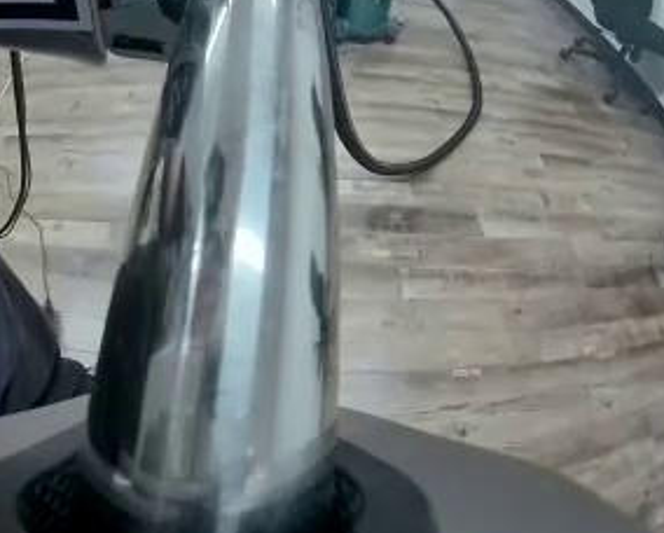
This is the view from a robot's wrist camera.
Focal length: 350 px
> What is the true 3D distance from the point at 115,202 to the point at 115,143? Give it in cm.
27.0 centimeters
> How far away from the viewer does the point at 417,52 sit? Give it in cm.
162.7 centimeters
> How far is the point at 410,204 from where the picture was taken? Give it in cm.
119.0 centimeters
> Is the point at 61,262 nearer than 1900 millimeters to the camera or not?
Yes
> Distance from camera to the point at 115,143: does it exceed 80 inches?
No
